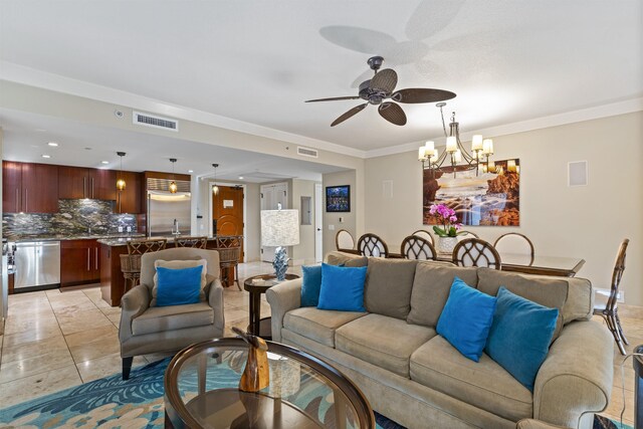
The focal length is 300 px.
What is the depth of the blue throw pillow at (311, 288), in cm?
283.4
